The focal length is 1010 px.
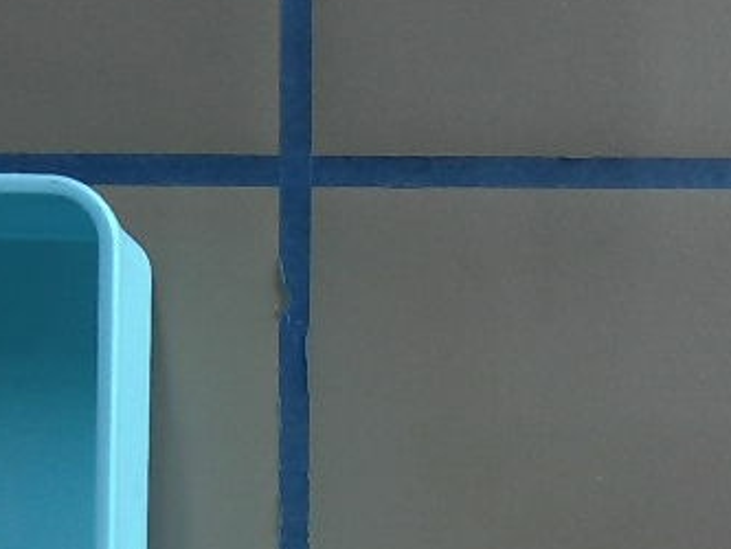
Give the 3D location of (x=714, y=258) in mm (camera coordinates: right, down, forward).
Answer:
(115, -5, 336)

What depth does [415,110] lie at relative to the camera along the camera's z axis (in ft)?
1.095

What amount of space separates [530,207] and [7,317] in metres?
0.172

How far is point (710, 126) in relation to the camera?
13.27 inches

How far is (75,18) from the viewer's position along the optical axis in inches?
13.01

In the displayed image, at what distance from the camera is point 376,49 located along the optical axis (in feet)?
1.094

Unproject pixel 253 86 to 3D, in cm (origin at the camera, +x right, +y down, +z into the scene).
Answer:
(-3.6, -6.0, 33.2)

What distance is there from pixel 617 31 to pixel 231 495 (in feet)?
0.645

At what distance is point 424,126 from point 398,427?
9.9cm

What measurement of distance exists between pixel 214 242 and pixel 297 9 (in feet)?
0.260

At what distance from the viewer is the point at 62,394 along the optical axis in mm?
324

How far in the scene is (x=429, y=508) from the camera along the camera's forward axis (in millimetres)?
332

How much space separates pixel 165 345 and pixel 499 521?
124 mm

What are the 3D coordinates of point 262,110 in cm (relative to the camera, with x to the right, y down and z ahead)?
(-3.3, -5.2, 33.2)

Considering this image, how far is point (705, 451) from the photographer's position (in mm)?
335

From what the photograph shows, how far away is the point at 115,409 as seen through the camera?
0.269 metres

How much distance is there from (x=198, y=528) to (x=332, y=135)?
0.446 ft

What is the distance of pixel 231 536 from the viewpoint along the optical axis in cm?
32.9
